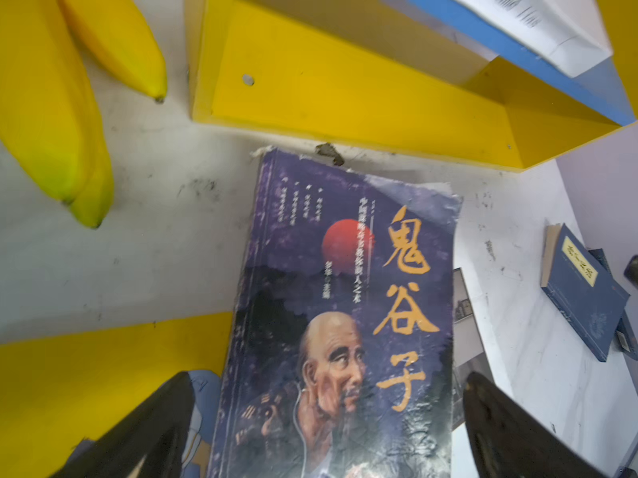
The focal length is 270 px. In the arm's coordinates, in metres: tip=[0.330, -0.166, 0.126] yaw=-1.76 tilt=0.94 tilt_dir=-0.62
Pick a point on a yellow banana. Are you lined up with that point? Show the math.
Yellow banana: at (108, 24)
Going straight down, the gripper lands at: (278, 372)
Gap right in the picture: about -0.105 m
Gap up in the picture: about 0.159 m
Picture right, in the arm's axes = (cos(yaw), sin(yaw)) = (cos(-1.76), sin(-1.76)) = (-0.188, -0.982)
Picture up, in the arm's axes = (-sin(yaw), cos(yaw)) = (0.982, -0.188)
Move = gap right * picture right + gap up * picture up = -0.105 * (-0.188, -0.982) + 0.159 * (0.982, -0.188) = (0.176, 0.073) m
Target = tip + move = (0.330, -0.166) + (0.176, 0.073) = (0.506, -0.093) m
Distance to move = sqrt(0.176^2 + 0.073^2) = 0.191 m
Lined up (within 0.02 m)? 0.191 >= 0.02, so no
